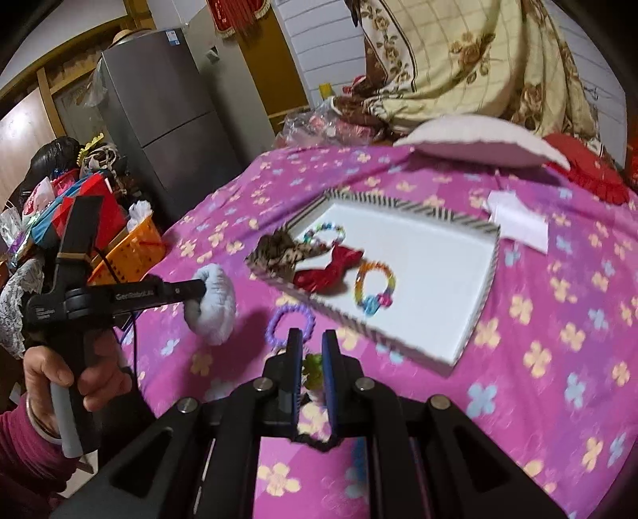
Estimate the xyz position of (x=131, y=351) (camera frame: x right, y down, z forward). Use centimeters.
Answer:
(-33.9, 15.0, 36.2)

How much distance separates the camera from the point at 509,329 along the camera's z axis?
19.7 cm

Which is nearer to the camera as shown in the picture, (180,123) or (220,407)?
(220,407)

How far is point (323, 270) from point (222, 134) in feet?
4.675

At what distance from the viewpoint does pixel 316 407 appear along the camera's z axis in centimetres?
22.2

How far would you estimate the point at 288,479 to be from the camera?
0.559 feet

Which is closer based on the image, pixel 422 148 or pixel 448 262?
pixel 448 262

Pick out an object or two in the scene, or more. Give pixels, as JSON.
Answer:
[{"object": "green beaded bracelet", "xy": [313, 369]}]

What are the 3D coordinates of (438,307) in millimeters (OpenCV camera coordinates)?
(153, 40, 256)

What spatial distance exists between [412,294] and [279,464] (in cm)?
24.4

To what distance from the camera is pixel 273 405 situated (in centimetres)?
7.0

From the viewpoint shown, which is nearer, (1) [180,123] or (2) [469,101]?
(2) [469,101]

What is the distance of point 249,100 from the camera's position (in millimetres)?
1323

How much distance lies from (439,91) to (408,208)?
71.9cm

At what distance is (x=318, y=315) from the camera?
12.05 inches

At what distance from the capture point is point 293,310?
12.71 inches

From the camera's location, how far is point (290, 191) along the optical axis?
0.612 meters

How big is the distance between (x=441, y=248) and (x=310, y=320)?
21.3 cm
